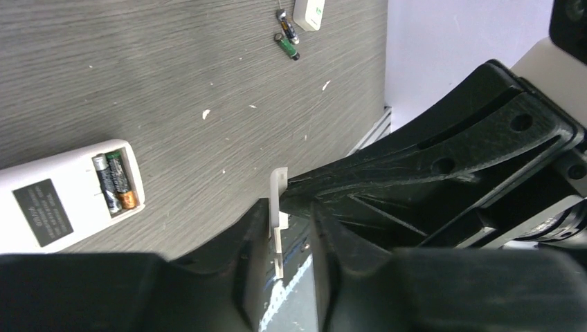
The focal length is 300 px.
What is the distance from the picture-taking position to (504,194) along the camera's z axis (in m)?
0.135

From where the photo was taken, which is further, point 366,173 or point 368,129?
point 368,129

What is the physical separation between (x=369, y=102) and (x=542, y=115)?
531 millimetres

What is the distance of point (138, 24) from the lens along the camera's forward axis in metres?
0.205

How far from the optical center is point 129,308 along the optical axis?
0.031m

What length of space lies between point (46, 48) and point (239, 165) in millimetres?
187

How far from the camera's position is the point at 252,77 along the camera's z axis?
0.311 metres

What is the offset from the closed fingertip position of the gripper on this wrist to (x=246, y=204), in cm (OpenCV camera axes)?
(-5.1, 2.5, 19.5)

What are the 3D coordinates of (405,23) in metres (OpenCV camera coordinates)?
(0.235, -0.298, 0.619)

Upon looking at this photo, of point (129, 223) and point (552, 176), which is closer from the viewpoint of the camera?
point (552, 176)

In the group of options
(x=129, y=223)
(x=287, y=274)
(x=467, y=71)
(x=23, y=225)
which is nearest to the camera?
(x=23, y=225)

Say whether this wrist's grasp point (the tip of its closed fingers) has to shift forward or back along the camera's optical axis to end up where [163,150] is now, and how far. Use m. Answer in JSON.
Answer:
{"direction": "forward", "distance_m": 0.091}

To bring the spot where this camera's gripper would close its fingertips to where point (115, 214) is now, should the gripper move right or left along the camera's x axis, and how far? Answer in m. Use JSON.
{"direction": "left", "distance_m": 0.118}

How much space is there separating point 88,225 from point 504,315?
21.8 centimetres

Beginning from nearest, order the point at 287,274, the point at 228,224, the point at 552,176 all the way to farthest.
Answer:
1. the point at 552,176
2. the point at 228,224
3. the point at 287,274

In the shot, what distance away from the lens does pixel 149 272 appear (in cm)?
3.5

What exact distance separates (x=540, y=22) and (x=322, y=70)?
0.414 metres

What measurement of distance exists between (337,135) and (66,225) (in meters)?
0.414

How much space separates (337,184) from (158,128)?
0.160 meters

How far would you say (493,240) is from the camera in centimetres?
14.1

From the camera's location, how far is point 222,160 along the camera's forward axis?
0.298m

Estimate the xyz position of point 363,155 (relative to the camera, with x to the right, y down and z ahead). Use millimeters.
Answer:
(35, -5, 150)

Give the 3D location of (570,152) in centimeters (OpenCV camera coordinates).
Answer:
(11.1, -0.6, 11.8)

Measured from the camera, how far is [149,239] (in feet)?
0.806

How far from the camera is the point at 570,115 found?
0.121 meters

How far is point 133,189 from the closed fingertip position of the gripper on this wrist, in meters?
0.127

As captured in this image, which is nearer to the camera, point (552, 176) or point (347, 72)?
point (552, 176)
